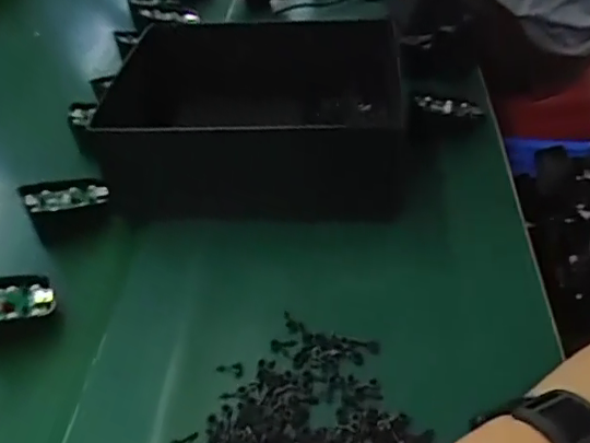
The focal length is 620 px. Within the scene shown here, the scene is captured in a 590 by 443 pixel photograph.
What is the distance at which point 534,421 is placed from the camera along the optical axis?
0.270m

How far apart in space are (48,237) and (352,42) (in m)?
0.300

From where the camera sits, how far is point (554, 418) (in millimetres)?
271

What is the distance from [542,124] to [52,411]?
93.2 centimetres

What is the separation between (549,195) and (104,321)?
53.1 cm

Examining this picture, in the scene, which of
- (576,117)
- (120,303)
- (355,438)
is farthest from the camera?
(576,117)

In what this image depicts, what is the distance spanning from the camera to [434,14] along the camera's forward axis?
0.694m

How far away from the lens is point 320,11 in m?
0.657

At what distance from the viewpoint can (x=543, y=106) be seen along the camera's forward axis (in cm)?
102.7

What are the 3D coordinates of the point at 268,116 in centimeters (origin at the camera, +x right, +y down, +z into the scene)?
(-2.5, -9.8, 57.7)

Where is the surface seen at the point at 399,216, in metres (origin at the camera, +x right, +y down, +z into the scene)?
(0.083, -0.004, 0.492)

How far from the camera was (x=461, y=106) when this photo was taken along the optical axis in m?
0.557

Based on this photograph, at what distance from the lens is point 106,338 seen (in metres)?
0.431

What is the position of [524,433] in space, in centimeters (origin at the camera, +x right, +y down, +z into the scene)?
(9.9, 9.1, 26.6)

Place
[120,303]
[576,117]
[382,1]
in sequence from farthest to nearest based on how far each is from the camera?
[576,117] > [382,1] > [120,303]

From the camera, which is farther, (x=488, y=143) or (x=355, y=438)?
(x=488, y=143)

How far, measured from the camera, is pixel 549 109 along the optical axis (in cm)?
103.3

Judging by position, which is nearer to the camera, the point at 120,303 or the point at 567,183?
the point at 120,303

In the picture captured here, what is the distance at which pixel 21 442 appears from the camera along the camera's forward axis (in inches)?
15.24

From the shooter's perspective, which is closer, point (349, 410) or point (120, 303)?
point (349, 410)

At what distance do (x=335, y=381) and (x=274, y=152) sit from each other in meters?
0.168

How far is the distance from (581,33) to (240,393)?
79.0cm

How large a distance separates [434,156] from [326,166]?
10.1cm
